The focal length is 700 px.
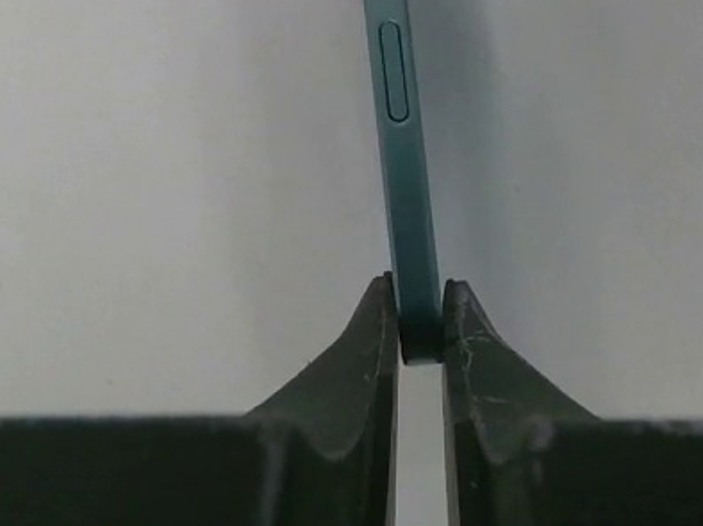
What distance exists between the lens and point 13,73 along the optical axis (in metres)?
0.25

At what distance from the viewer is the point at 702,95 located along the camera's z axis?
0.542 feet

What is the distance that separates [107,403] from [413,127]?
0.17 m

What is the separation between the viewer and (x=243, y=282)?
0.734 feet

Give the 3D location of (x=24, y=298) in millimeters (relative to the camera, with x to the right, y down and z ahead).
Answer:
(-114, 12, 259)

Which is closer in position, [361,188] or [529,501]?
[529,501]

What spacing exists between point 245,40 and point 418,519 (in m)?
0.15

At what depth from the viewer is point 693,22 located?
0.536 feet

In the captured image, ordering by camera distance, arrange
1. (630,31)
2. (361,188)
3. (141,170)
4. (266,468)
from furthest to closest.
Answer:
(141,170)
(361,188)
(630,31)
(266,468)

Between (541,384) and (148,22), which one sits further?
(148,22)

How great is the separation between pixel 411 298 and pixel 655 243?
8.1cm

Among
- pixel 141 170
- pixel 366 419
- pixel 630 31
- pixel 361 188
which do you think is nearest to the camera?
pixel 366 419

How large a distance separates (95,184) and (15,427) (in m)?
0.22

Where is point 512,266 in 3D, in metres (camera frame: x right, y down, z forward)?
(0.045, 0.001, 0.191)

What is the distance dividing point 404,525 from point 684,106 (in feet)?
0.47

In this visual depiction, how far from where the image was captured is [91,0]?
0.758 ft

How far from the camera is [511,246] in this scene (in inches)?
7.48

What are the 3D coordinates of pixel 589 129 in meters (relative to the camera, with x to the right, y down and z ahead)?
(0.063, -0.036, 0.177)

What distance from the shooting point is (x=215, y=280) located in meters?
0.23

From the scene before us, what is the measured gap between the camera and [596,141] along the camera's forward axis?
0.18 metres

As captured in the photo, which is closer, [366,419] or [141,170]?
[366,419]

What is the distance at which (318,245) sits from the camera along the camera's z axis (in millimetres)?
212
